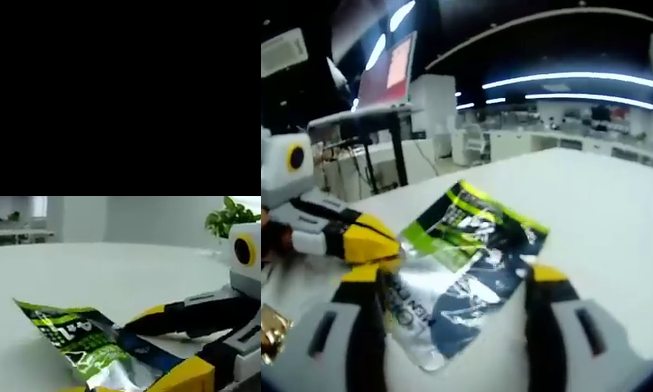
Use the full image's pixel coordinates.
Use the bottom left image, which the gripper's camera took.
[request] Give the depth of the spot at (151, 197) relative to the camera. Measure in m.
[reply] 3.106
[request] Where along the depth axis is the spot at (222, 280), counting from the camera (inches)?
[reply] 22.2
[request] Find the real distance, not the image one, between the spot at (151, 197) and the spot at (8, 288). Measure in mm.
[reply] 3259
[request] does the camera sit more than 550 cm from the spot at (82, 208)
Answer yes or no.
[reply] No
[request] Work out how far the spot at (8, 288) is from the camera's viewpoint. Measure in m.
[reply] 0.297
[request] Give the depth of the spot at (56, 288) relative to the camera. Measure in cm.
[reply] 32.6
